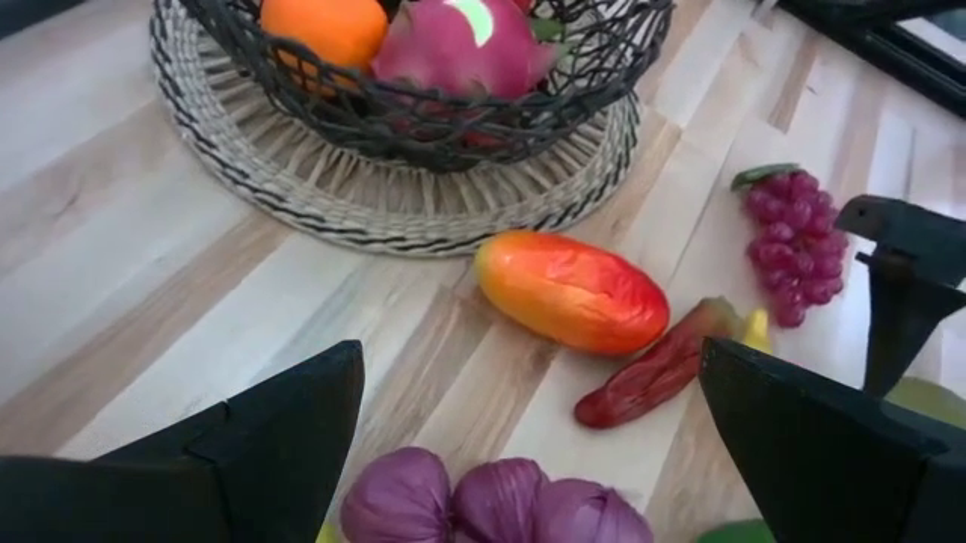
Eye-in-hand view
Prompt: If the photo were rotated 180 degrees, which side of the green fruit at pixel <916, 394> would the dragon fruit at pixel <461, 47> be on, right or left?
Response: Right.

Prompt: Taking image rows numbered from the bottom, is the row of the green fruit at pixel <916, 394> minus the row of the dragon fruit at pixel <461, 47> positive or negative?
Response: Negative.

Prompt: Going sideways from the right border of the picture to the green fruit at pixel <916, 394>, would the path cross the dragon fruit at pixel <461, 47>'s horizontal position?
Response: No.

Prompt: To drag a selection box from the center of the green fruit at pixel <916, 394> to the center of the dragon fruit at pixel <461, 47> in top-origin pixel coordinates, would the y displacement be positive or negative?
Response: Negative.

